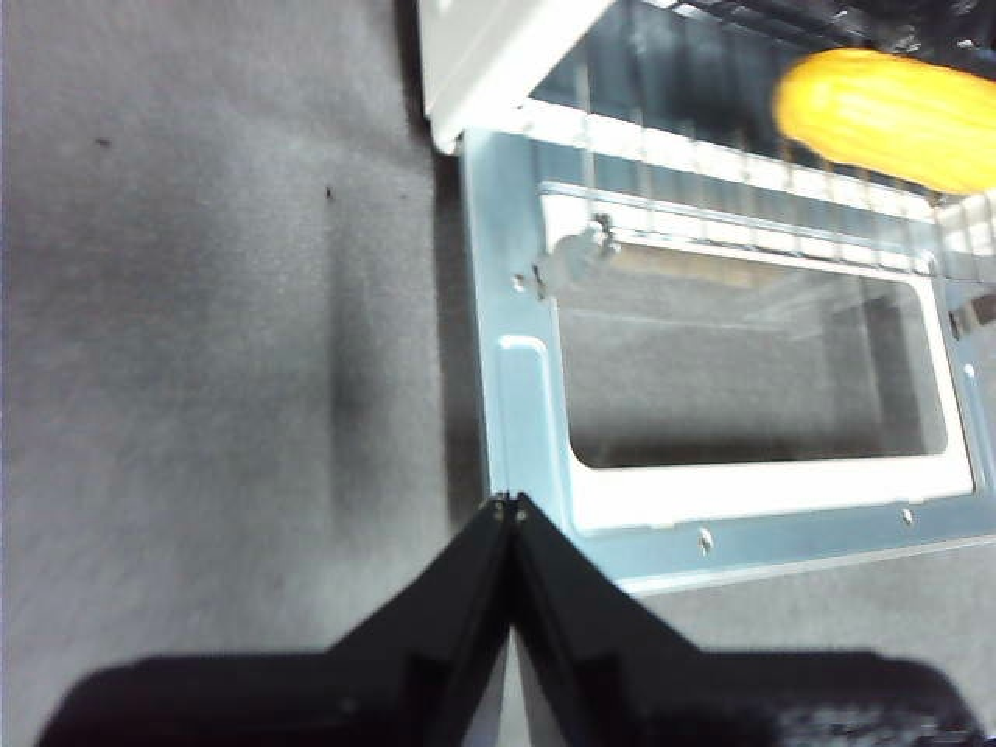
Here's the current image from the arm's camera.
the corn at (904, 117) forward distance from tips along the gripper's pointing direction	7.4 in
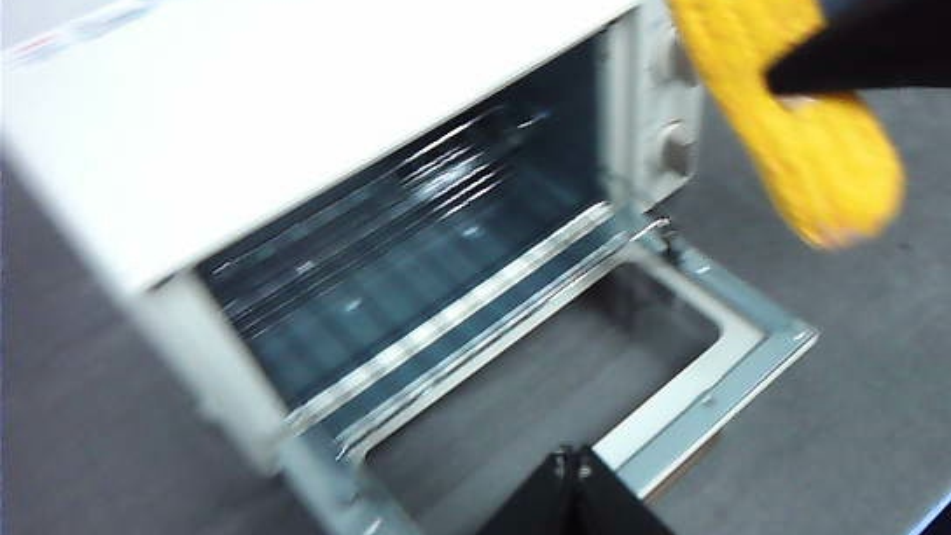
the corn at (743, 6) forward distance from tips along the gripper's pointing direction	3.2 in
